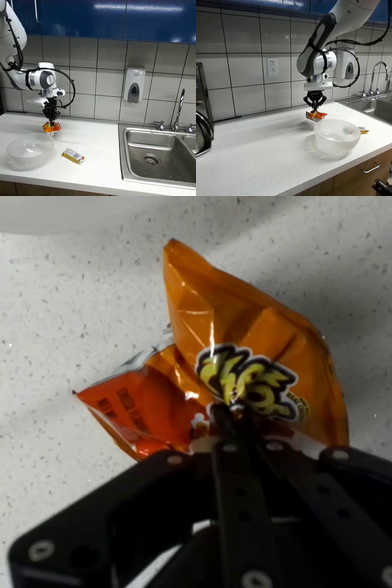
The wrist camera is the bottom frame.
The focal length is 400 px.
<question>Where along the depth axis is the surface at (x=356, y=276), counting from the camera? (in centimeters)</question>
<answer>23.7 centimeters</answer>
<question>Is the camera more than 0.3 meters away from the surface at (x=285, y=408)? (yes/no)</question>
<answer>no</answer>
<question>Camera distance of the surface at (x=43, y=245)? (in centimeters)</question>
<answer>22.4 centimeters</answer>
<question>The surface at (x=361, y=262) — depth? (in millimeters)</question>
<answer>235 millimeters</answer>
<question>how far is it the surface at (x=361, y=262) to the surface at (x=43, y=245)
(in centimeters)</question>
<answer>18.3 centimeters</answer>
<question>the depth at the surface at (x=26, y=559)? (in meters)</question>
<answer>0.079 meters</answer>
